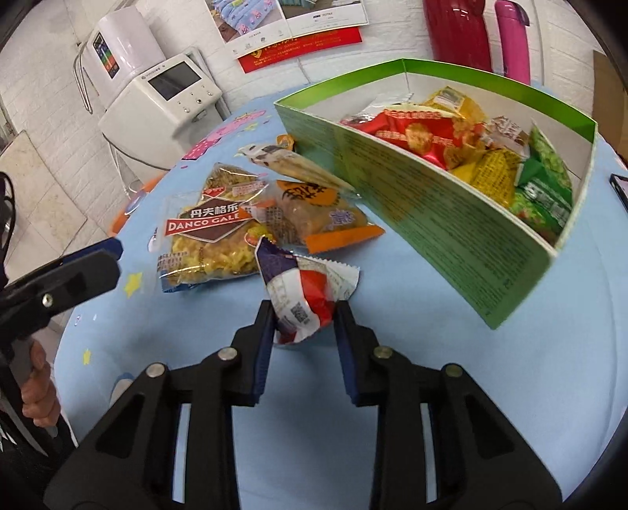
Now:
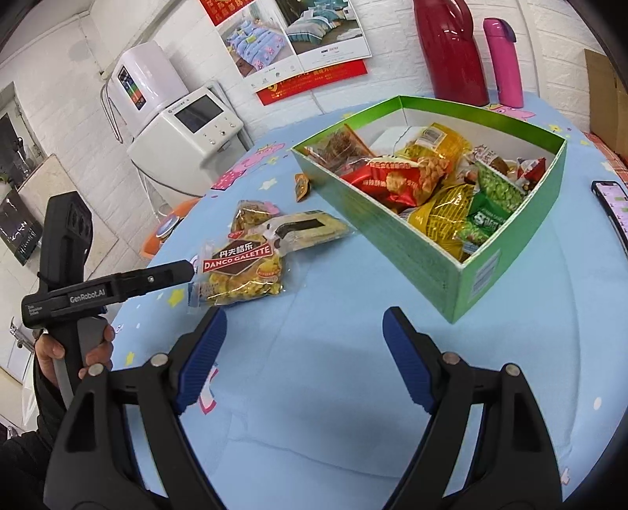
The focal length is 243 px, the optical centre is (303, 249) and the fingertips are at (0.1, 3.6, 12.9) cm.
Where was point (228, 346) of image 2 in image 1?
[198, 336]
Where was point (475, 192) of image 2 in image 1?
[525, 158]
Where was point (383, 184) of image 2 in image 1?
[403, 138]
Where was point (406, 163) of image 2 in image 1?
[435, 112]
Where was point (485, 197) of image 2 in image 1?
[540, 164]
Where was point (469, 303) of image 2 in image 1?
[522, 303]
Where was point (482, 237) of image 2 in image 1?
[536, 215]
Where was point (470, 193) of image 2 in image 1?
[514, 161]
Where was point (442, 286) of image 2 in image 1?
[504, 280]
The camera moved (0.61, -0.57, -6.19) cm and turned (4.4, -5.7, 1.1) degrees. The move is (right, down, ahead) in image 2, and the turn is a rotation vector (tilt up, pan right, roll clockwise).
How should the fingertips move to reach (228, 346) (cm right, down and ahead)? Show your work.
In image 1: (198, 336)
Lens distortion: too large to triangulate
Depth ≈ 21.3 cm
Right of the camera ≈ -7.2 cm
Down from the camera ≈ 9.4 cm
From the fingertips = (right, down, depth) - fingertips = (-7.2, 9.4, 21.3) - (0.1, 3.6, 12.9) = (-7.3, 5.8, 8.4) cm
If I closed now, would that point be between the fingertips? no
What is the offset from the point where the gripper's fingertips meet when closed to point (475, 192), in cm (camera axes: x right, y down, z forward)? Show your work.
In image 1: (525, 158)
Lens distortion: too large to triangulate
Depth ≈ 13.6 cm
Right of the camera ≈ 12.1 cm
Down from the camera ≈ -4.0 cm
From the fingertips = (right, down, depth) - fingertips = (12.1, -4.0, 13.6) - (0.1, 3.6, 12.9) = (12.0, -7.6, 0.7) cm
If I closed now, would that point be between the fingertips? no
